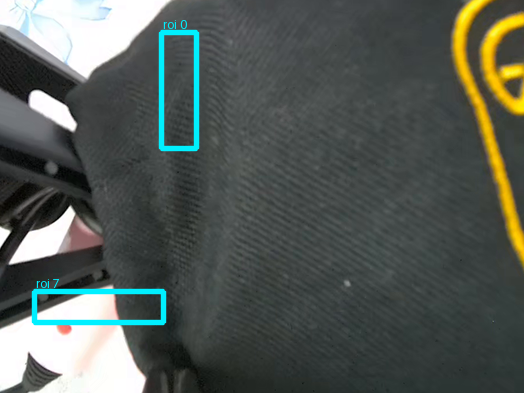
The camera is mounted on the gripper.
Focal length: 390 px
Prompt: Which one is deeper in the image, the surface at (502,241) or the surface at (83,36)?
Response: surface at (83,36)

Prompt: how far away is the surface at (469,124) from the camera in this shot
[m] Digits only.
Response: 0.077

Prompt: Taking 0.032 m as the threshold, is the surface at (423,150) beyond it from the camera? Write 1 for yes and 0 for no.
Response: 1

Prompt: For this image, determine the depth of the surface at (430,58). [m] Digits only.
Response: 0.075

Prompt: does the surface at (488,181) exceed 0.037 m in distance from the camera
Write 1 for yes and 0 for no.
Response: 1

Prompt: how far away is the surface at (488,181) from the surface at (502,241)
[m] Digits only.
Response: 0.010

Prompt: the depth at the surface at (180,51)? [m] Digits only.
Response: 0.077

